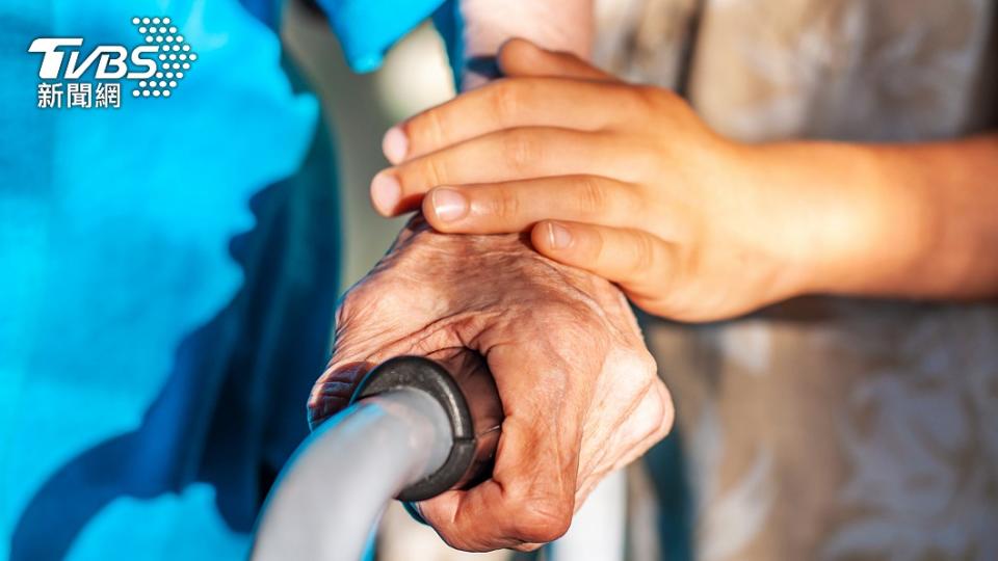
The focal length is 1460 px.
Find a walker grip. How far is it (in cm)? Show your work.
Location: (462, 415)
Opposite edges: (403, 356), (488, 478)
Size in pixels = √((488 - 403)² + (478 - 356)²) = 149 px
Physical size ≈ 4.2 cm
Distance from the camera = focal length · physical size / size in pixels = 1460 · 4.2 / 149 = 41.2 cm
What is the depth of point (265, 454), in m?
0.604
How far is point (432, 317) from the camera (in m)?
0.481
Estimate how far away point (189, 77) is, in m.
0.579
